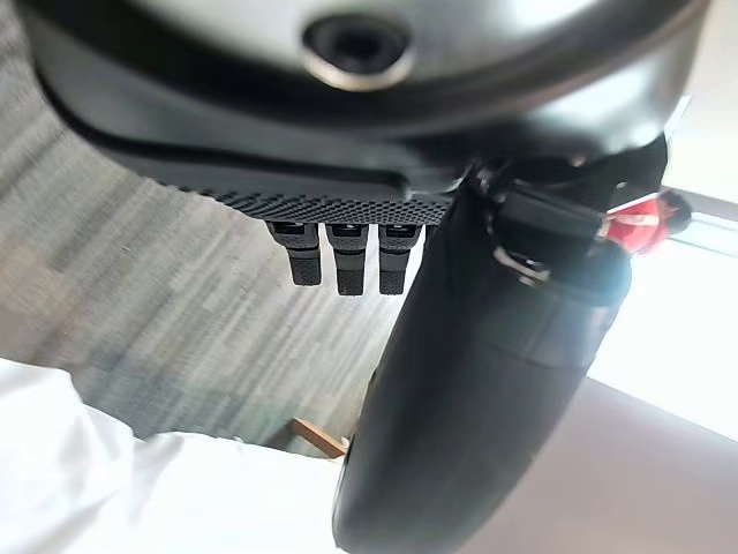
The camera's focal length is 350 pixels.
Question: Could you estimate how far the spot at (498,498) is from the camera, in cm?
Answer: Approx. 7 cm

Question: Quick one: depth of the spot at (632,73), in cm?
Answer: Approx. 4 cm

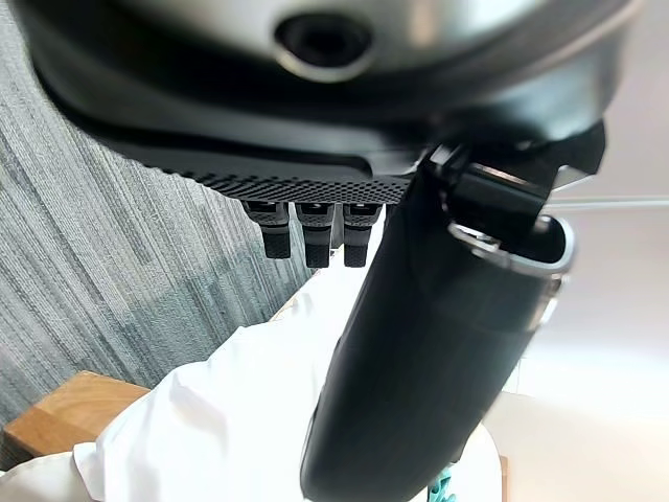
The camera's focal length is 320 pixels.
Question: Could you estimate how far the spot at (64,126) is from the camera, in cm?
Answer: Approx. 64 cm

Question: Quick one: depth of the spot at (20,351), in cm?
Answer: Approx. 61 cm

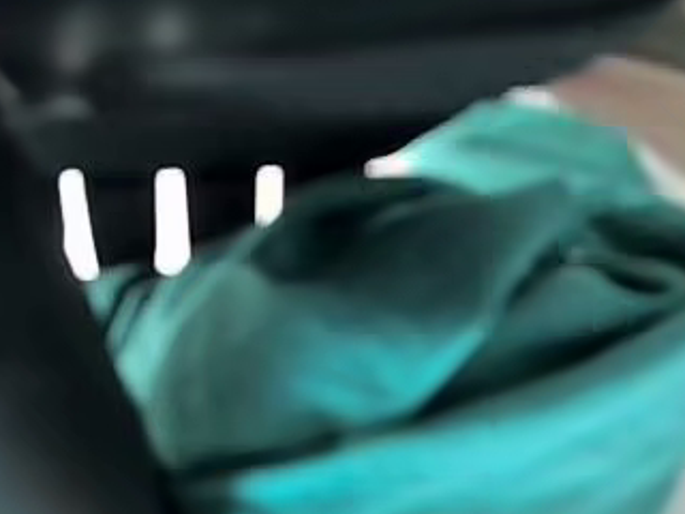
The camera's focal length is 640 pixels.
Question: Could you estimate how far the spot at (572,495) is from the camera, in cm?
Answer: Approx. 9 cm

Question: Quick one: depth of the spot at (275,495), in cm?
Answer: Approx. 8 cm

